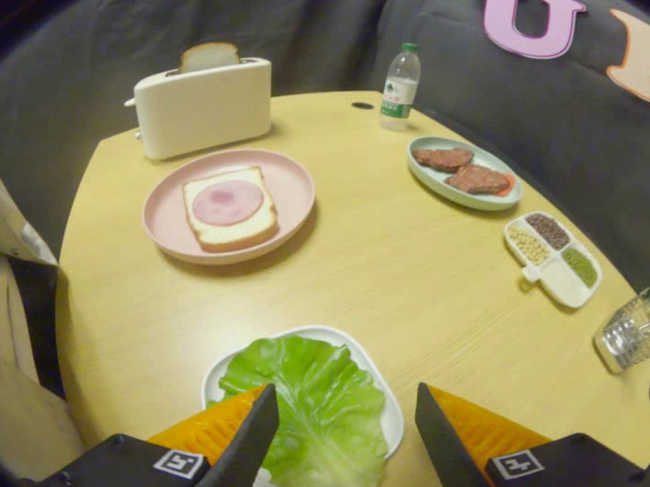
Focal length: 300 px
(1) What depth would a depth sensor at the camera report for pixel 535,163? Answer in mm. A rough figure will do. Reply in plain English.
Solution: 498 millimeters, roughly.
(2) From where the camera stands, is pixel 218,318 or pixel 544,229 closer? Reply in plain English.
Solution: Pixel 218,318 is closest.
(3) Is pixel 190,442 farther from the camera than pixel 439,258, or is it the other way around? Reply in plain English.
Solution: Pixel 439,258 sits farther back.
